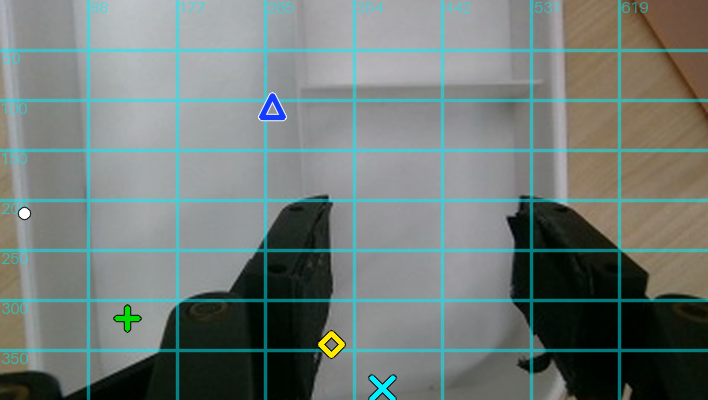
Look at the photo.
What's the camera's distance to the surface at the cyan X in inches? The surface at the cyan X sits 6.4 inches from the camera.
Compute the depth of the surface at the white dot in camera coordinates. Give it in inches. In this image, the depth of the surface at the white dot is roughly 5.1 inches.
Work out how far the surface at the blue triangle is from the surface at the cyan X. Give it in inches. The direct distance between the surface at the blue triangle and the surface at the cyan X works out to 4.2 inches.
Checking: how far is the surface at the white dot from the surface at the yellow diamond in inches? A straight line from the surface at the white dot to the surface at the yellow diamond would be 3.9 inches long.
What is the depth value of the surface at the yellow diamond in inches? The distance between the lens and the surface at the yellow diamond is 6.3 inches.
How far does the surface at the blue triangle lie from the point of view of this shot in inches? Along the camera's viewing axis, the surface at the blue triangle is 6.3 inches out.
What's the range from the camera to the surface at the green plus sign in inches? From where the picture was taken, the surface at the green plus sign is about 6.3 inches away.
